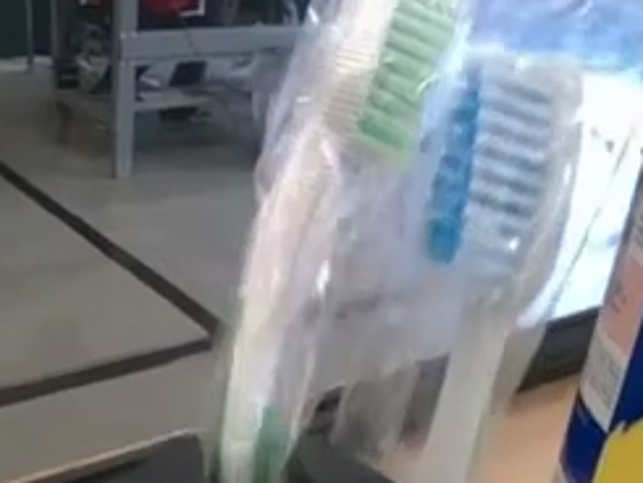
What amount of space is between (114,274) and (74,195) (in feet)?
2.582

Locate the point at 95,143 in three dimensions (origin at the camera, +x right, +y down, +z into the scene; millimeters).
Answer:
(-1111, -486, 4116)

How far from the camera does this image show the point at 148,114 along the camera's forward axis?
463.5cm

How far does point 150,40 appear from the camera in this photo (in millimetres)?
3532

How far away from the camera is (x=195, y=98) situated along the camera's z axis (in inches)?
160.72

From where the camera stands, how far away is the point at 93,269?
2707mm

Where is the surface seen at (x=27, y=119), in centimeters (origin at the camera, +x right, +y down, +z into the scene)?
(-155.5, -65.2, 438.5)

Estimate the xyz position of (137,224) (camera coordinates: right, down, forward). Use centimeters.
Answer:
(-68.9, -6.5, 313.8)

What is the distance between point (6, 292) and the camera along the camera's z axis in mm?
2490

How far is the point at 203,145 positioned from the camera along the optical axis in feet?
13.914

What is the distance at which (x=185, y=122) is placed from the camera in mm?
4567

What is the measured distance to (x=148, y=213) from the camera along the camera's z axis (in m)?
3.240

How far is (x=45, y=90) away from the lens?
4.928 meters

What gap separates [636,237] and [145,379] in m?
1.974
